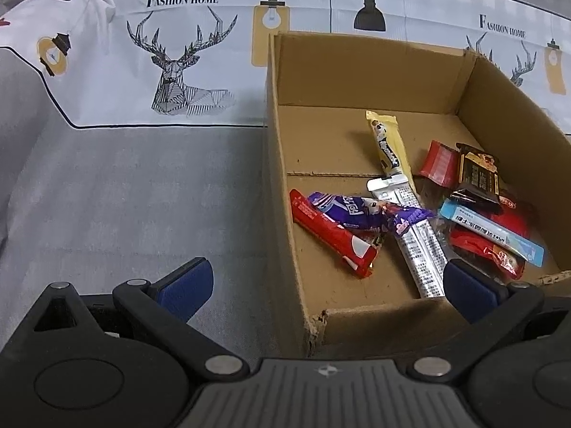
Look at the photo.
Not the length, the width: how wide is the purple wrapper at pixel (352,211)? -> The breadth of the purple wrapper at pixel (352,211) is about 2.7 centimetres.
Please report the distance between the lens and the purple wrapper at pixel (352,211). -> The distance from the camera to the purple wrapper at pixel (352,211) is 28.8 centimetres.
